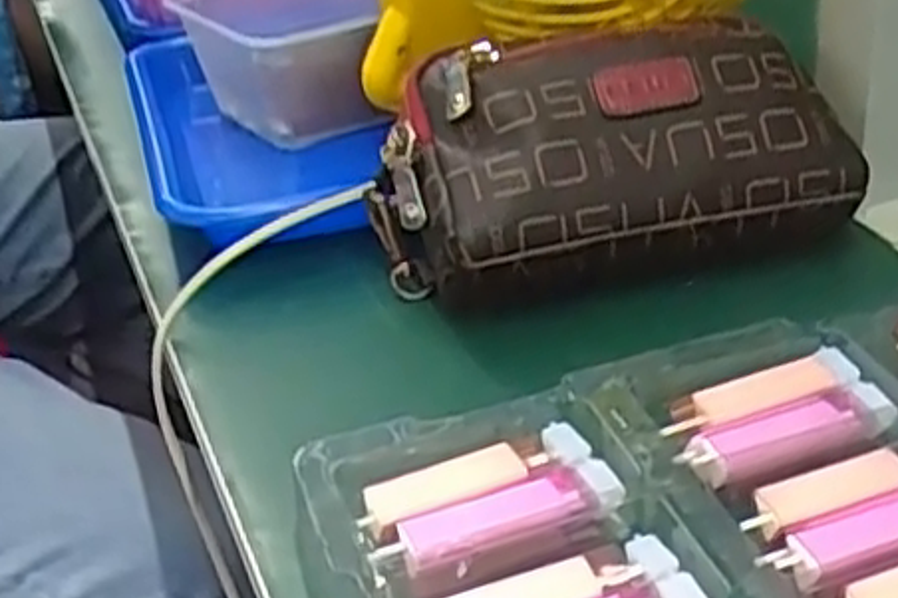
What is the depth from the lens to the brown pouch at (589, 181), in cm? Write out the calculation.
Edges: (368, 209), (837, 117)
True size across the view ≈ 19.5 cm
Size in pixels = √((837 - 368)² + (209 - 117)²) = 478 px
Focal length ≈ 1170 px
Distance = focal length × true size / size in pixels = 1170 × 19.5 / 478 = 47.7 cm
